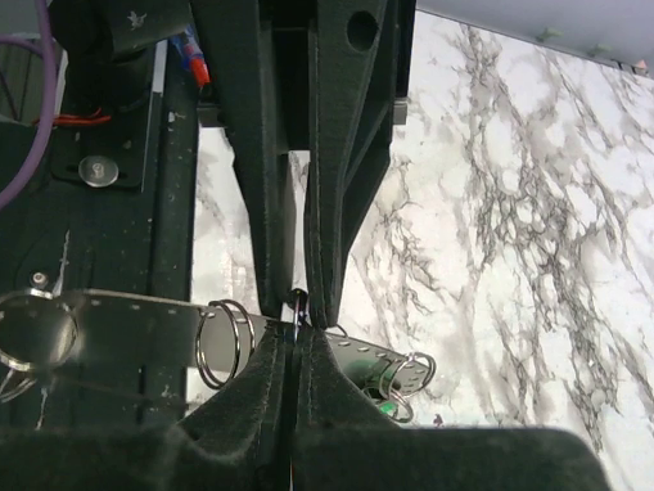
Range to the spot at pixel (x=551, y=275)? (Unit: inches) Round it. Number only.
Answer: 21
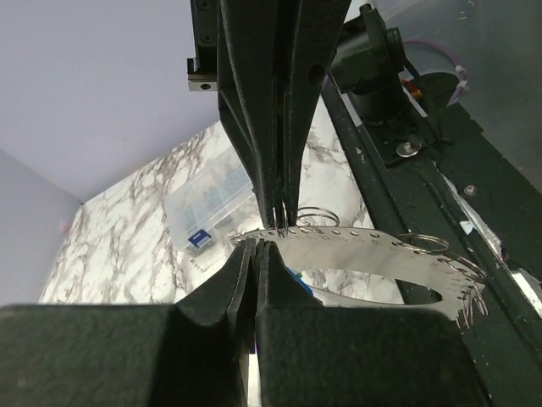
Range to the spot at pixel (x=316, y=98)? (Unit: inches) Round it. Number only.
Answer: 6
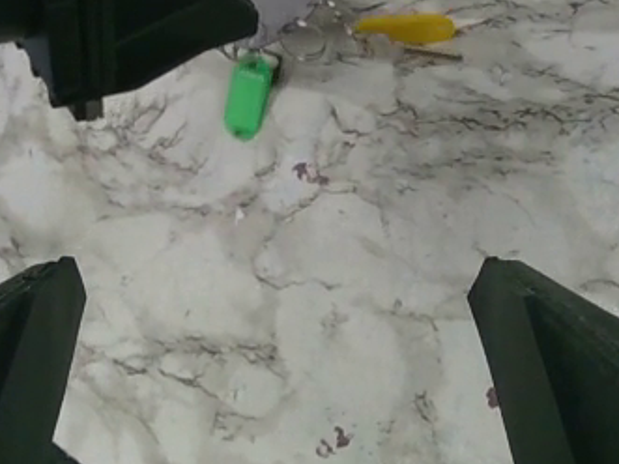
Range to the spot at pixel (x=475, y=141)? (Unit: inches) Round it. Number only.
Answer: 13
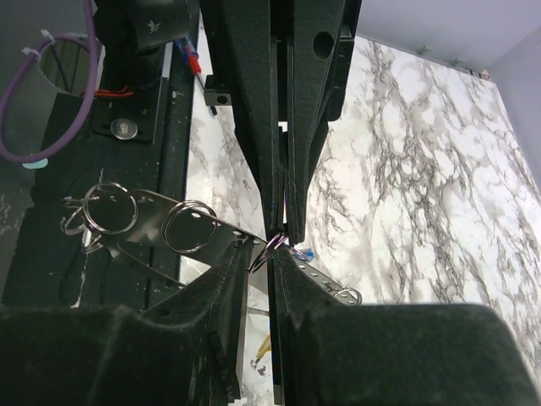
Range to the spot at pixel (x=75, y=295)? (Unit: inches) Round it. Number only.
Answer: 13
